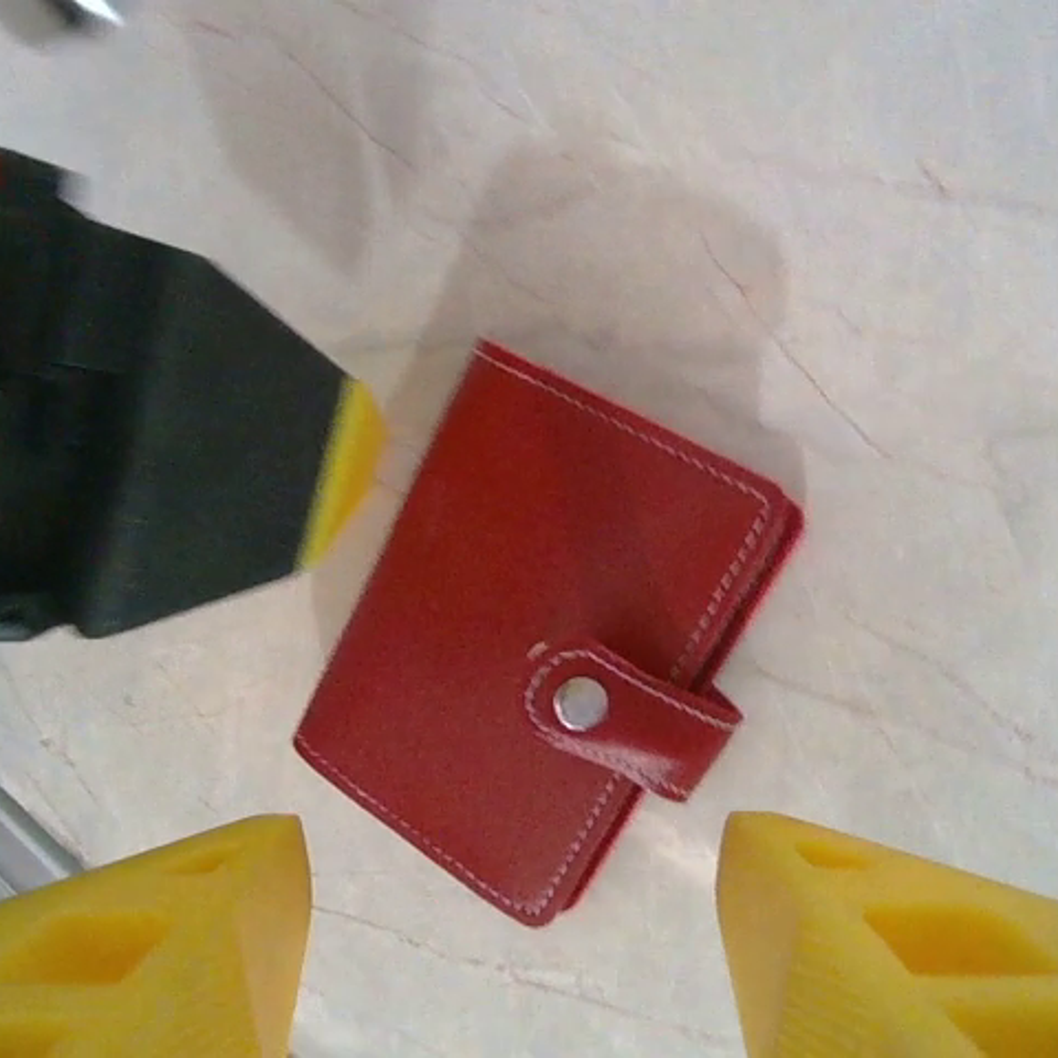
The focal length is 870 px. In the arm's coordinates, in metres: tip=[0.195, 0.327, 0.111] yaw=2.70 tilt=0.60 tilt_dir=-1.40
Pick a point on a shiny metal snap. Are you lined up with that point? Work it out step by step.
Shiny metal snap: at (580, 704)
Where the gripper would land if it went straight down: (658, 726)
Offset right in the picture ≈ -0.013 m
Offset up in the picture ≈ 0.004 m
Picture right, in the arm's axes = (cos(yaw), sin(yaw)) = (cos(2.70), sin(2.70)) = (-0.904, 0.427)
Picture up, in the arm's axes = (-sin(yaw), cos(yaw)) = (-0.427, -0.904)
Move = offset right × picture right + offset up × picture up = -0.013 × (-0.904, 0.427) + 0.004 × (-0.427, -0.904) = (0.010, -0.009) m
New position = tip + move = (0.195, 0.327) + (0.010, -0.009) = (0.205, 0.318) m
Distance to move = √(0.010² + (-0.009)²) = 0.013 m
Lined up (within 0.02 m)? 0.013 < 0.02, so yes
